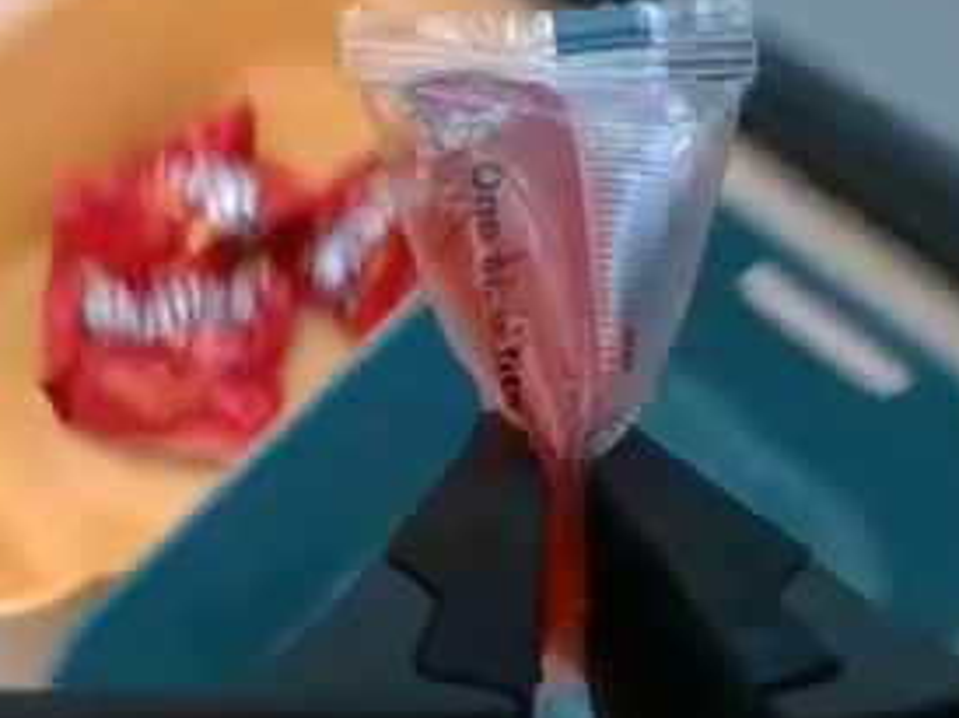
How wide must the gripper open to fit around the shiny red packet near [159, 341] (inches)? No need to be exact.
3 inches.
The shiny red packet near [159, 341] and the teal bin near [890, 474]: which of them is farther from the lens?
The shiny red packet.
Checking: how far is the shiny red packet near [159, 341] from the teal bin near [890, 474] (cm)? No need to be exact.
21 centimetres.
